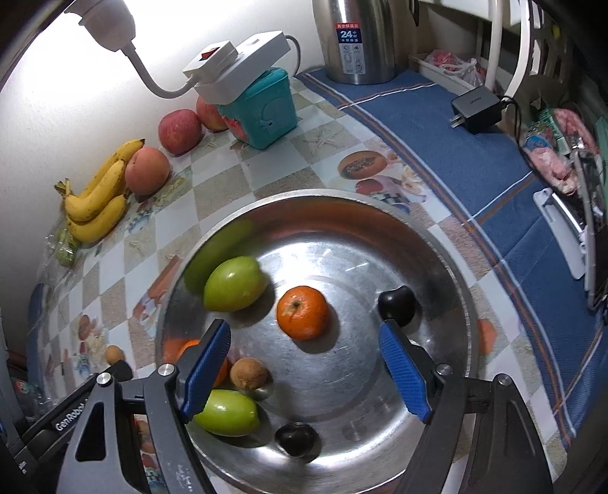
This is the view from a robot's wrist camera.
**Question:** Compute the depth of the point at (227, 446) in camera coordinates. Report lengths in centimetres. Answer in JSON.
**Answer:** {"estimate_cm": 13.2}

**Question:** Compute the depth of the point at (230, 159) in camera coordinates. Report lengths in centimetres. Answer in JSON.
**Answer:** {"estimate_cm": 27.1}

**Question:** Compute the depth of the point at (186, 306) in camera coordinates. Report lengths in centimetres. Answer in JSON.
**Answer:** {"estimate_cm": 17.9}

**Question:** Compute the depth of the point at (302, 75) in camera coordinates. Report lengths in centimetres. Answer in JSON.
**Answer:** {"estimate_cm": 34.4}

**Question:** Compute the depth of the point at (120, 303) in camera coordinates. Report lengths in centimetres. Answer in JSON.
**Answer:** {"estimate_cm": 22.5}

